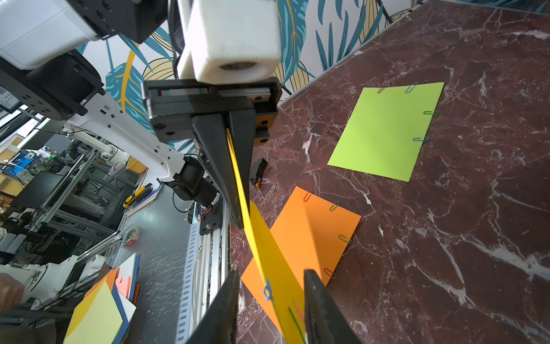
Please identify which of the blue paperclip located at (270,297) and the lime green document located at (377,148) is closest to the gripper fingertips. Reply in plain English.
My pick is the blue paperclip.
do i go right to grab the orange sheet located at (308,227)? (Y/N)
Y.
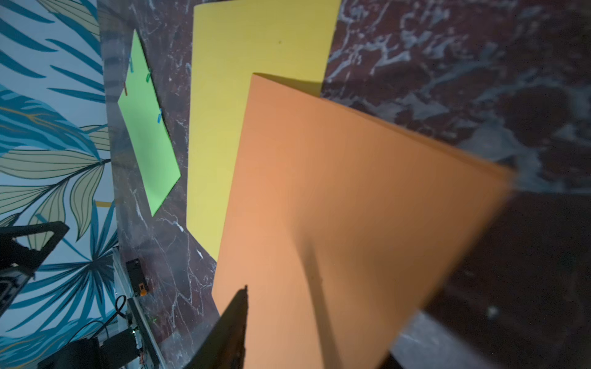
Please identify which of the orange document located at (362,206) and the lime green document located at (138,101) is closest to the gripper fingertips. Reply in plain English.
My pick is the orange document.
